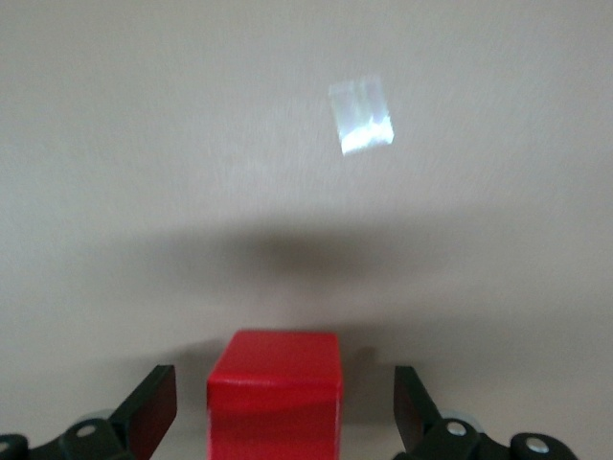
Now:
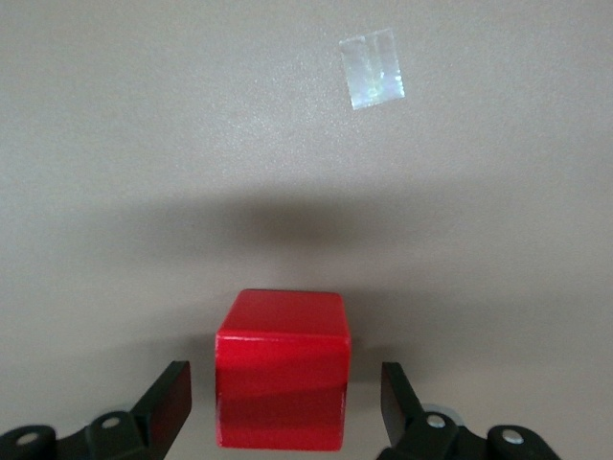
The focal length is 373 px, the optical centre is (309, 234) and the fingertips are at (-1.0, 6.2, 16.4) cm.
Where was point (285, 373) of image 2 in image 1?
[277, 416]
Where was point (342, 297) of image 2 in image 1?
[338, 334]
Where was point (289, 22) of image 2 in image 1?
[281, 73]
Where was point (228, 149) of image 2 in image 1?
[223, 191]
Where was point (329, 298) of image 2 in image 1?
[324, 339]
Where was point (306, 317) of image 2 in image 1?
[301, 358]
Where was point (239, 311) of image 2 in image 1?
[234, 352]
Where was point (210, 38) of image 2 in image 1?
[206, 91]
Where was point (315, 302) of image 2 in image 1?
[311, 340]
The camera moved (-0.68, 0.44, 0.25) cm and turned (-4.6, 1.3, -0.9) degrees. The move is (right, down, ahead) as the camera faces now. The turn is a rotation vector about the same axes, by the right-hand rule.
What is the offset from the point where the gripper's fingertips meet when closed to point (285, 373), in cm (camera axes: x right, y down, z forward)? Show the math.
In image 1: (277, 416)
Lens distortion: small
With the camera's turn undone = (277, 416) rotated by (4.6, -1.3, 0.9) degrees = (267, 380)
Parallax in x = 267 - 285 = -18 px
Pixels from centre = 267 - 309 = -42 px
Depth = (focal length · move right - pixels from centre · move ahead) / parallax = (373 · (-0.68) - (-42) · 0.25) / (-18) = (-253.64 - (-10.5)) / (-18) = -243.14 / (-18) = 13.5 cm
Right of the camera = (x - centre x) · depth / focal length = (285 - 309) · 13.5 / 373 = -0.9 cm
Down from the camera = (y - centre y) · depth / focal length = (373 - 234) · 13.5 / 373 = 5.0 cm
From the fingertips = (right, down, depth) - fingertips = (-0.9, 5.0, 13.5) - (-1.0, 6.2, 16.4) = (0.1, -1.2, -2.9) cm
Between the fingers? maybe
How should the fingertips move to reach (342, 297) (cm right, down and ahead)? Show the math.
In image 1: (338, 334)
Lens distortion: small
With the camera's turn undone = (338, 334) rotated by (4.6, -1.3, 0.9) degrees = (328, 303)
Parallax in x = 328 - 342 = -14 px
Pixels from centre = 328 - 309 = 19 px
Depth = (focal length · move right - pixels from centre · move ahead) / parallax = (373 · (-0.68) - 19 · 0.25) / (-14) = (-253.64 - 4.75) / (-14) = -258.39 / (-14) = 18.5 cm
Right of the camera = (x - centre x) · depth / focal length = (342 - 309) · 18.5 / 373 = 1.6 cm
Down from the camera = (y - centre y) · depth / focal length = (297 - 234) · 18.5 / 373 = 3.1 cm
From the fingertips = (right, down, depth) - fingertips = (1.6, 3.1, 18.5) - (-1.0, 6.2, 16.4) = (2.6, -3.1, 2.1) cm
Between the fingers? no
